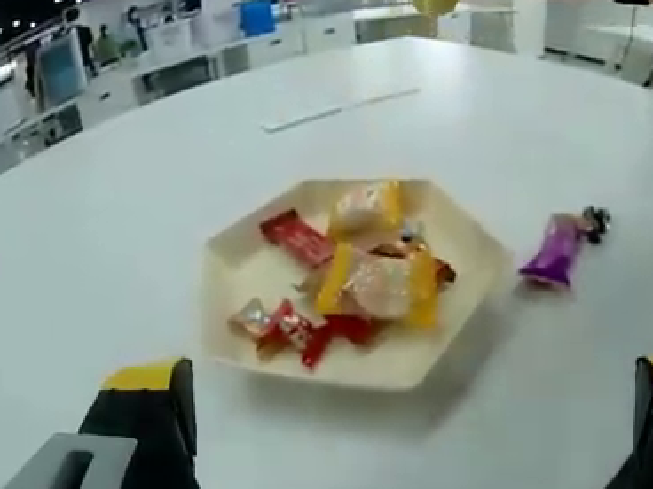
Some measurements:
The depth gap between the spot at pixel x=620, y=280 and the farther spot at pixel x=325, y=135 is 30.3 centimeters.
Checking the spot at pixel x=119, y=107 against the spot at pixel x=226, y=218, the farther from the camera turns out to be the spot at pixel x=119, y=107.
The distance between the camera and the spot at pixel x=245, y=436 comes out to 18.8 centimeters.
The spot at pixel x=435, y=473 and the spot at pixel x=277, y=46 sit about 253.5 centimeters from each other.
